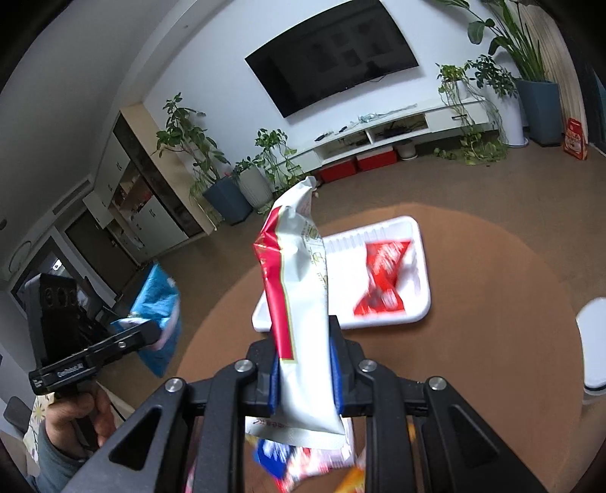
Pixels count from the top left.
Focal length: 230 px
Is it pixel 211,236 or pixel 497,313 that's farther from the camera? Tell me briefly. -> That would be pixel 211,236.
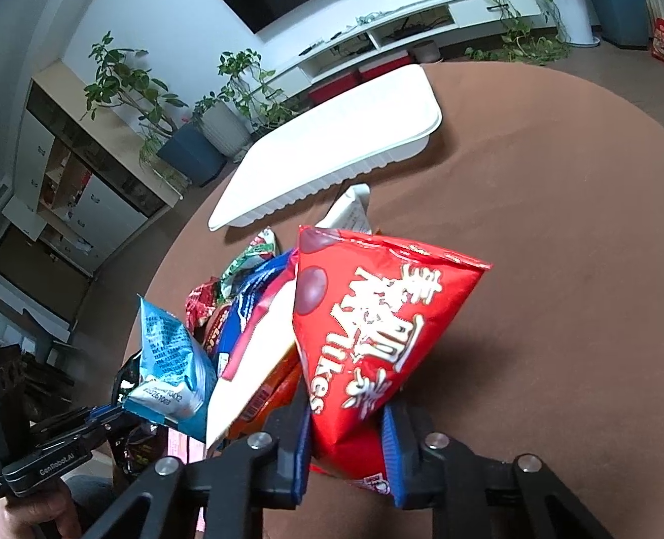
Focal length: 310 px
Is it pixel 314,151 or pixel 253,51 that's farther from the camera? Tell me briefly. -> That would be pixel 253,51.
